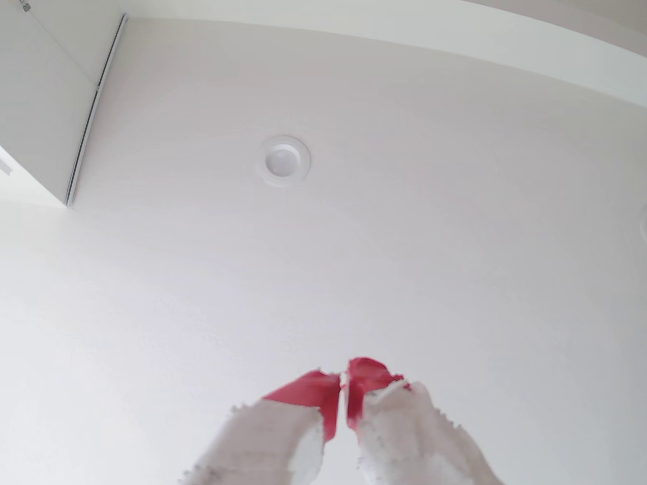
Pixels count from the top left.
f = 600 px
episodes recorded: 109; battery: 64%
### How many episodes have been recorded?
109 episodes have been recorded.

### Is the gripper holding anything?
No, the gripper doesn't appear to be holding anything.

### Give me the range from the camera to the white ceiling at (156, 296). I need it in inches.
Maybe 19.7 in.

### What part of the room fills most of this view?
Most of the view is a plain, pale ceiling seen from below.

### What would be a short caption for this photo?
Gripper pointed up at a ceiling

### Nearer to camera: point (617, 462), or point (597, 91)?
That would be point (617, 462).

